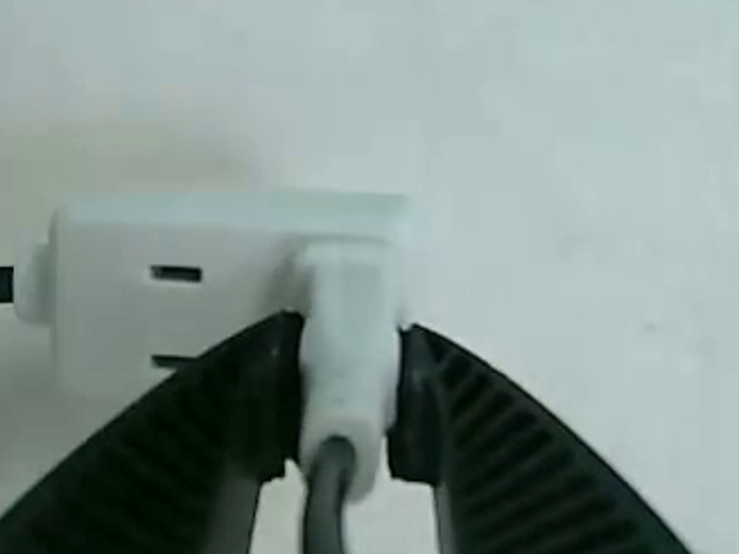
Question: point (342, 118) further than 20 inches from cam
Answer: nope

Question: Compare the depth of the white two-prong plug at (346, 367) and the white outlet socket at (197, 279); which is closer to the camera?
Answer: white two-prong plug

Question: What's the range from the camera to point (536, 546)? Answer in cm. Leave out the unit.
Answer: 9.5

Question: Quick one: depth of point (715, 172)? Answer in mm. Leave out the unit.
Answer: 200

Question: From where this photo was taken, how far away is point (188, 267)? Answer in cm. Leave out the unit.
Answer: 14.6

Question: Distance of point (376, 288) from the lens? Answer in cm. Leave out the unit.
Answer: 13.2

